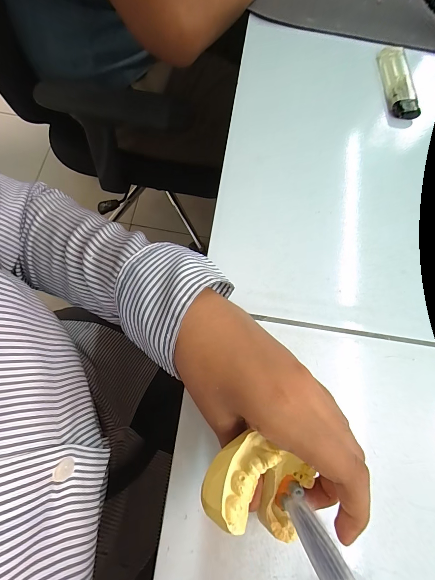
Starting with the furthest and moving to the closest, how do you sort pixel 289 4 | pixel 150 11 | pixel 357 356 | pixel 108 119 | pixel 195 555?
pixel 108 119
pixel 289 4
pixel 150 11
pixel 357 356
pixel 195 555

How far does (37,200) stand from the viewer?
237mm

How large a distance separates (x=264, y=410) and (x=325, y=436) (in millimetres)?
29

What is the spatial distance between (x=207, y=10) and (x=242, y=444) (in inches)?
14.59

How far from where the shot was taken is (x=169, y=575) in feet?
0.553

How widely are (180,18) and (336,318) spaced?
1.003ft

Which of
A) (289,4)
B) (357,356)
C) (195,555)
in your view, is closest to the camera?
(195,555)

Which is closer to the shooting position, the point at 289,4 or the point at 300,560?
the point at 300,560

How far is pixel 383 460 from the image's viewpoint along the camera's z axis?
0.189 meters

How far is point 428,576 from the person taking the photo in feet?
0.566

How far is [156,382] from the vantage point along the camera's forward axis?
1.382 feet

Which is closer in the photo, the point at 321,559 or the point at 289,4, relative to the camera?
the point at 321,559

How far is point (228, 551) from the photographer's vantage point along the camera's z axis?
172 mm

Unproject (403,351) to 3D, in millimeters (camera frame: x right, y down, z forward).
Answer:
(137, 46, 209)

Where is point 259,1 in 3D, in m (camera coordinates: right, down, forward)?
(0.044, -0.300, 0.293)

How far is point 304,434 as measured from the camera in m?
0.129

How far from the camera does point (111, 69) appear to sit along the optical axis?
48.2 cm

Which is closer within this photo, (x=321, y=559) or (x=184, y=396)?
(x=321, y=559)

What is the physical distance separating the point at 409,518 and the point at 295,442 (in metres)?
0.125

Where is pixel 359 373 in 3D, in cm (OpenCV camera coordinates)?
(10.3, 6.1, 20.5)

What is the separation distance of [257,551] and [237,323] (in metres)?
0.141

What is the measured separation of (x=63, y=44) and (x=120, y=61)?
0.089 meters

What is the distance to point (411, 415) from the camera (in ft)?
0.648
